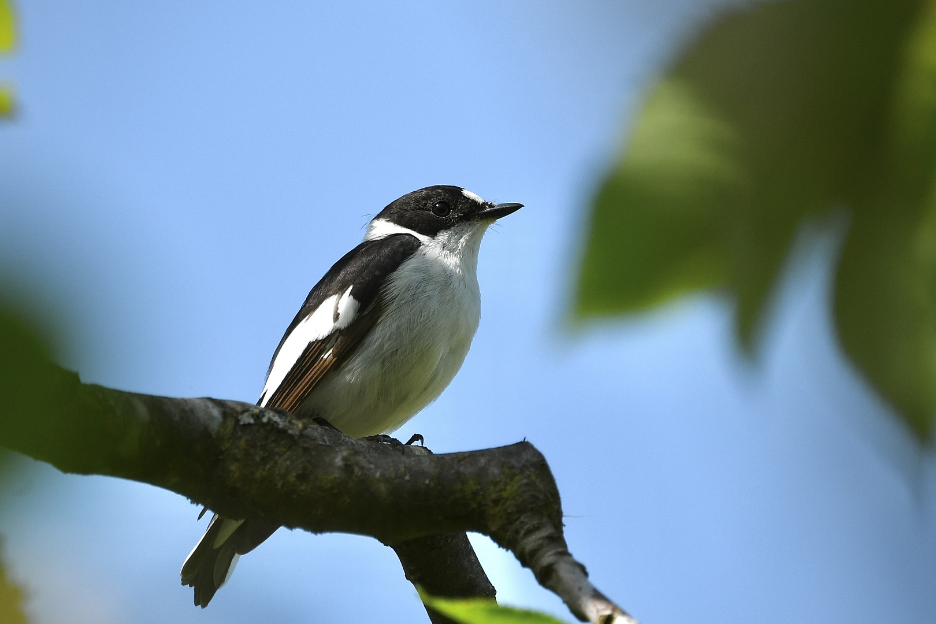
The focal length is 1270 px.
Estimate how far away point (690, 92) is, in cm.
14.1
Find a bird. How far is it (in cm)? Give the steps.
Location: (369, 342)
Edge pixels: (197, 604), (474, 196)
Span in the image = sqrt((474 - 197)^2 + (604 - 196)^2) = 493 px
Physical span: about 12.0 cm
Depth = focal length * physical span / span in the image = 1270 * 12.0 / 493 = 30.9 cm
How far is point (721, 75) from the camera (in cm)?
14.1
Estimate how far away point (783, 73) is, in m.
0.142
